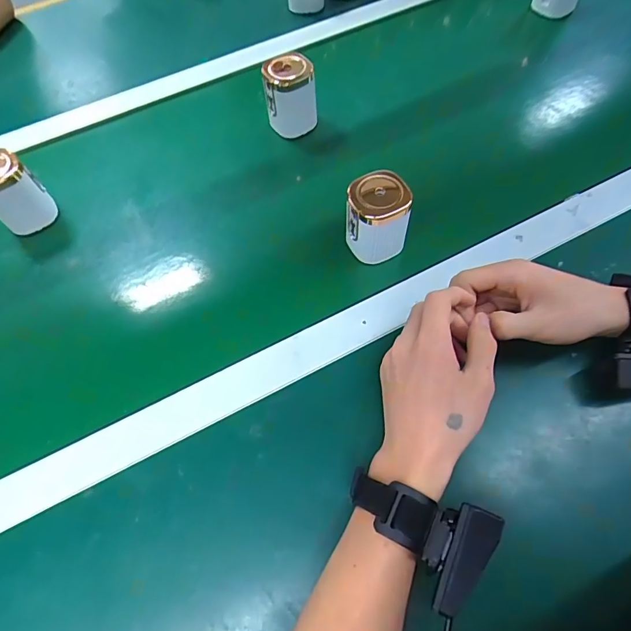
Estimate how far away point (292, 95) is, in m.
0.50
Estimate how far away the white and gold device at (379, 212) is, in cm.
42.1
